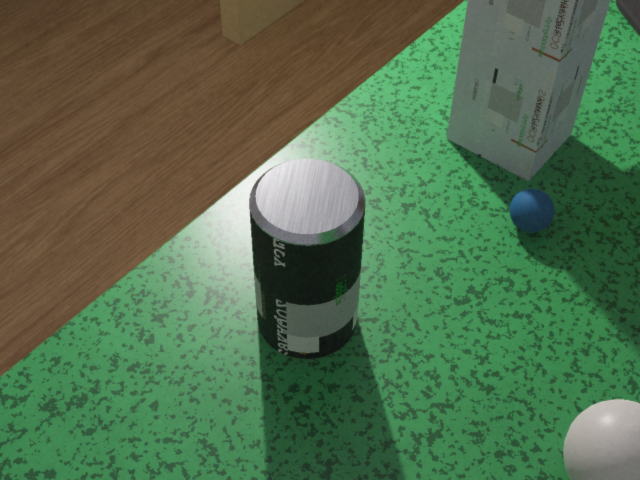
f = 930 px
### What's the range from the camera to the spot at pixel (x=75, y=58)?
Roughly 208.7 centimetres.

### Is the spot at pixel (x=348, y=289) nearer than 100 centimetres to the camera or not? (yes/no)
Yes.

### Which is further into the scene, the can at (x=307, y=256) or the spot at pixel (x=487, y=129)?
The spot at pixel (x=487, y=129).

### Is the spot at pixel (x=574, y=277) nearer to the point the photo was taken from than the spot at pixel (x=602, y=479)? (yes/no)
No.

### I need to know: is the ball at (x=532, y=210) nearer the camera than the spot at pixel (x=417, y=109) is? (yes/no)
Yes.

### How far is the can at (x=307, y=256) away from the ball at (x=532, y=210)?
Roughly 20.6 centimetres.

